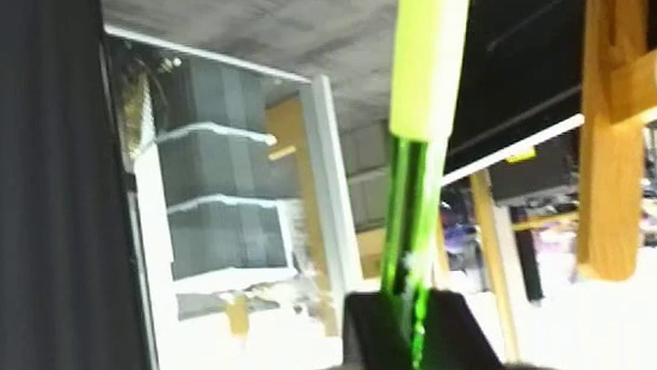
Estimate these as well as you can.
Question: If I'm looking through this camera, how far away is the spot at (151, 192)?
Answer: Roughly 137.2 inches.

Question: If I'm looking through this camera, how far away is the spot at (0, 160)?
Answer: Roughly 86.2 inches.

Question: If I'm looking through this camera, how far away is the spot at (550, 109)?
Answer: Roughly 45.7 inches.

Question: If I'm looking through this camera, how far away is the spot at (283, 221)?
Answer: Roughly 164.0 inches.

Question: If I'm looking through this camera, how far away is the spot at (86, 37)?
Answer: Roughly 101.7 inches.

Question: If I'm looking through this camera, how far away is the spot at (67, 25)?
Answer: Roughly 99.8 inches.

